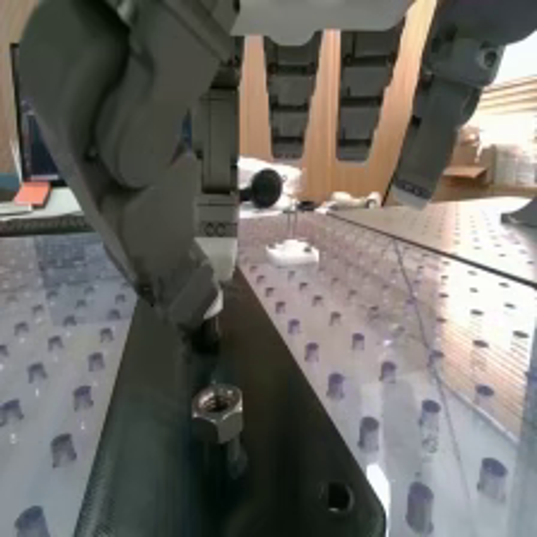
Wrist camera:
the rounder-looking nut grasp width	0.012 metres
